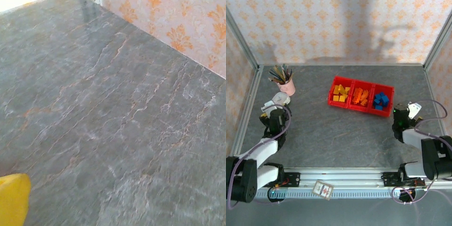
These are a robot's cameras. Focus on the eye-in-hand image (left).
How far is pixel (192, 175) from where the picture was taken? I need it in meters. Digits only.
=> 0.170
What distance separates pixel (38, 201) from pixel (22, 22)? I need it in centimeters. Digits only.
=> 32.2
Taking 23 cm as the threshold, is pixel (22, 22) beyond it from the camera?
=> Yep
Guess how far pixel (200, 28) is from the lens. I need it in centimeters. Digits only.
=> 28.7
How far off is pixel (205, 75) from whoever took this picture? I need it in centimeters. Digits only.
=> 24.4
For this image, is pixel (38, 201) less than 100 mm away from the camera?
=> Nope
